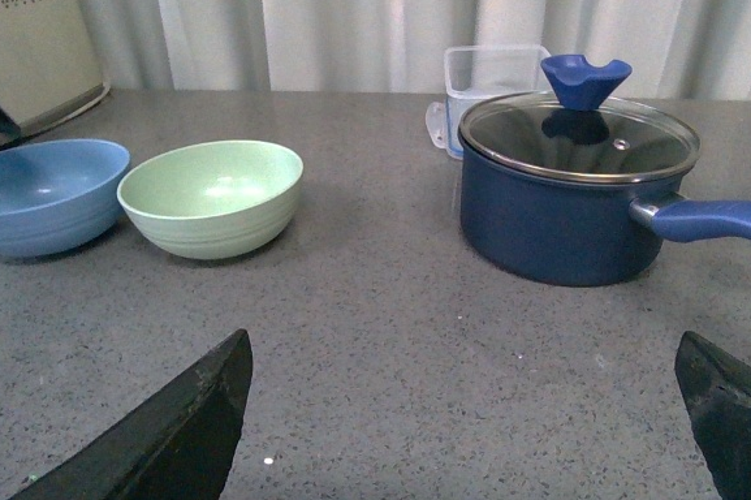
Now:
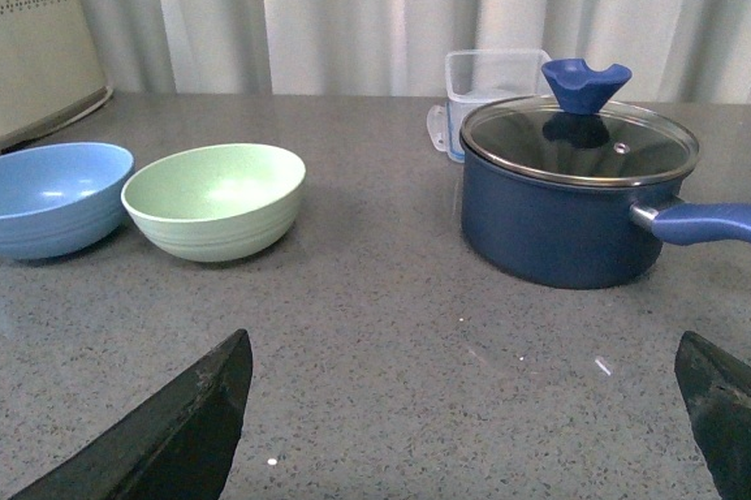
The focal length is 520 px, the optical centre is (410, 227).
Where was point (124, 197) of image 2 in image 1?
[120, 194]
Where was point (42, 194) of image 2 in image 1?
[38, 191]
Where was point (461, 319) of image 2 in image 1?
[459, 317]
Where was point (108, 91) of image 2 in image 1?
[105, 88]
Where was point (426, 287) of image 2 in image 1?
[424, 284]
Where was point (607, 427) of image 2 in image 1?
[606, 426]
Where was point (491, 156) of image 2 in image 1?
[490, 153]
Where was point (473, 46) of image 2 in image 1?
[472, 42]
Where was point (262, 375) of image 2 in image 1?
[258, 374]
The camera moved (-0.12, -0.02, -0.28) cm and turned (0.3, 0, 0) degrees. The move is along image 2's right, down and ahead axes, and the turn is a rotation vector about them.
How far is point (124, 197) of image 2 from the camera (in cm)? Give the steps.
In image 1: (120, 194)
Lens distortion: small
Without the rotation = (120, 194) rotated by (-0.3, 0, 0) degrees = (120, 197)
Disparity in x = 120 - 124 = -4 px, too small to triangulate
Depth by eye ≈ 37.1 cm
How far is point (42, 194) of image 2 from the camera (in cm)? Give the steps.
In image 1: (38, 191)
Lens distortion: small
Without the rotation = (38, 191) rotated by (-0.3, 0, 0) degrees = (38, 194)
Disparity in x = 38 - 42 = -4 px, too small to triangulate
Depth by eye ≈ 45.2 cm
